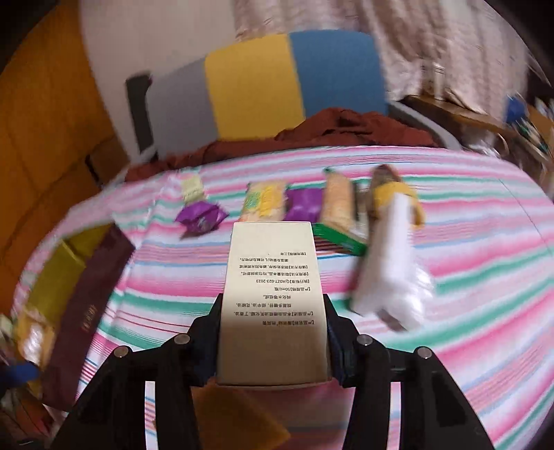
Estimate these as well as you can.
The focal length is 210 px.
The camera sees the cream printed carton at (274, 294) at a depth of 0.102 meters.
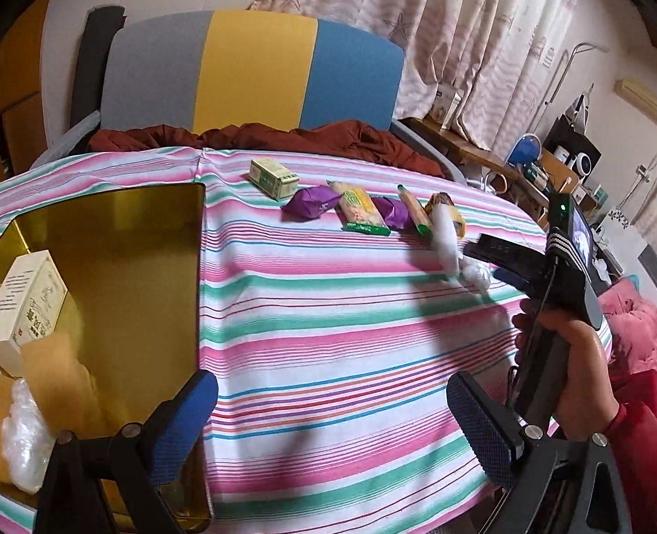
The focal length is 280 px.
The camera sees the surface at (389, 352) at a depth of 0.222 meters.
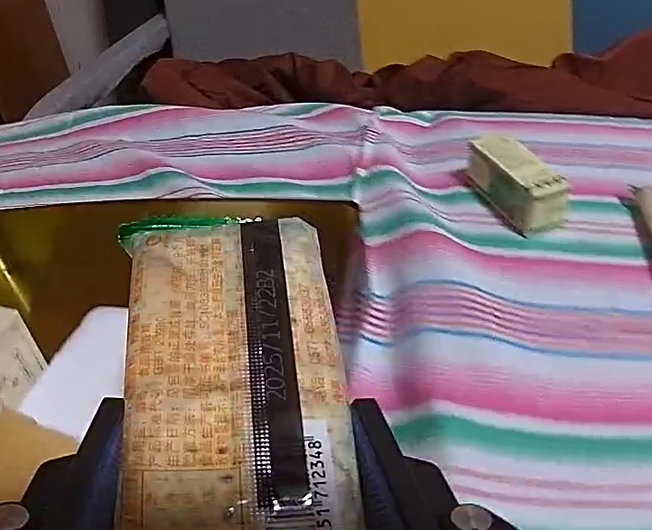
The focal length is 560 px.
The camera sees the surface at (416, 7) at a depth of 0.868 meters.
